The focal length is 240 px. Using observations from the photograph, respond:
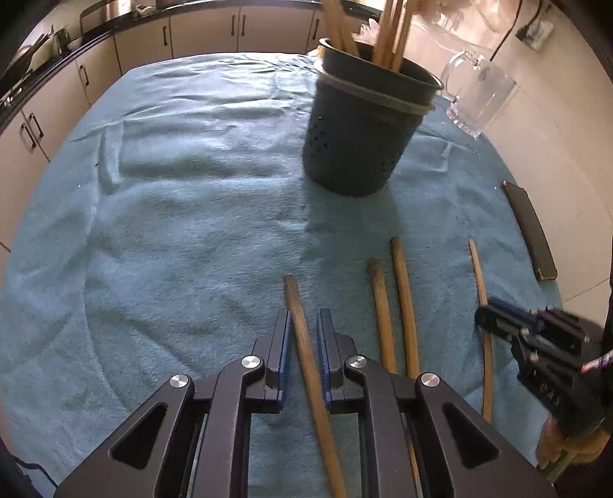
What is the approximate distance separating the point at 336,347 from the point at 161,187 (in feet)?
0.525

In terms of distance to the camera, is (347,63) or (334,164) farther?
(334,164)

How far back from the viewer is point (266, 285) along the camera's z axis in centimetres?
13.5

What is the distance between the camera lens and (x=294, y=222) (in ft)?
0.512

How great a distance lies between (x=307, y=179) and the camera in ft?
0.572

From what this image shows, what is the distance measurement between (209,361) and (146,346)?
0.039 m

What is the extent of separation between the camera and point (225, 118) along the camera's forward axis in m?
0.193

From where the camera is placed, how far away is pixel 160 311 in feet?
0.378

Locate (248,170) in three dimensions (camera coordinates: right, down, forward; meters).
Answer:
(-0.043, -0.065, 0.168)

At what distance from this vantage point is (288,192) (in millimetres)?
165

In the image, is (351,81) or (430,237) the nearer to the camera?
(351,81)

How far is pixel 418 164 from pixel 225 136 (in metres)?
0.192

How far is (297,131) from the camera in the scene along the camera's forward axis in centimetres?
19.9

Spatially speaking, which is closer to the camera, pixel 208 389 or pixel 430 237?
pixel 208 389

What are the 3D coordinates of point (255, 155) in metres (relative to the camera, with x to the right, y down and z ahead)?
(-0.040, -0.081, 0.176)

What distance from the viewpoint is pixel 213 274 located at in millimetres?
131

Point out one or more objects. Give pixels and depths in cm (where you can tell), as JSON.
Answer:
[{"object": "clear glass jug", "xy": [479, 99]}, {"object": "dark grey holder", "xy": [364, 126], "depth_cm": 11.8}, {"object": "dark phone", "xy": [530, 229]}, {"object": "blue cloth", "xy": [173, 229], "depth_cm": 13.7}]

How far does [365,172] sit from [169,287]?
14.6cm
